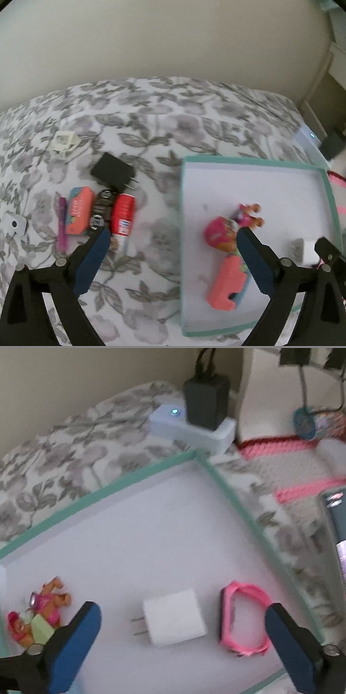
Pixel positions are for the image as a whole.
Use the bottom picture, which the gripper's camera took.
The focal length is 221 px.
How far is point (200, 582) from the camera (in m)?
0.196
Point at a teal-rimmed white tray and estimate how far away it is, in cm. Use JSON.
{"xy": [91, 497], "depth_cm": 22.0}
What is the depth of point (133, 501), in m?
0.238
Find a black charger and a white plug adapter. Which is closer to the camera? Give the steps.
Black charger: at (206, 400), depth ≈ 20.4 cm
White plug adapter: at (174, 620), depth ≈ 15.8 cm
Depths: 15.8 < 20.4
Answer: white plug adapter
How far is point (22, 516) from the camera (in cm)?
25.6
